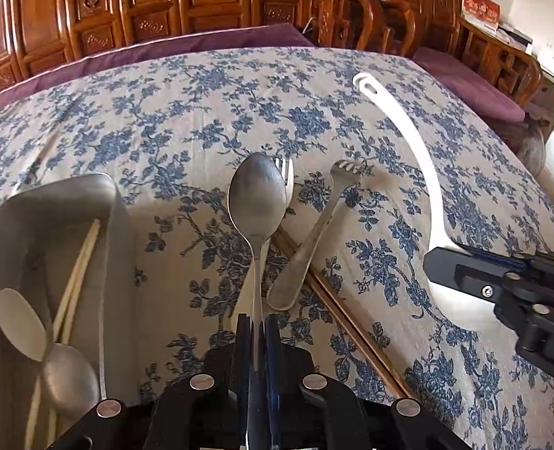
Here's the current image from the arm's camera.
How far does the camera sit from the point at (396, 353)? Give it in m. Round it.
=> 0.18 metres
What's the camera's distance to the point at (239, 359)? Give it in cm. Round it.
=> 9 centimetres
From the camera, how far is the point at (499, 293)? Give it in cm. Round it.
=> 10 centimetres
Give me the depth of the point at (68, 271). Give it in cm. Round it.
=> 20 centimetres
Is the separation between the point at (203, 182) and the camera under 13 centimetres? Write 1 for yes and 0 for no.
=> 0
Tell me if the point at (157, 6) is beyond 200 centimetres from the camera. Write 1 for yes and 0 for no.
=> 0
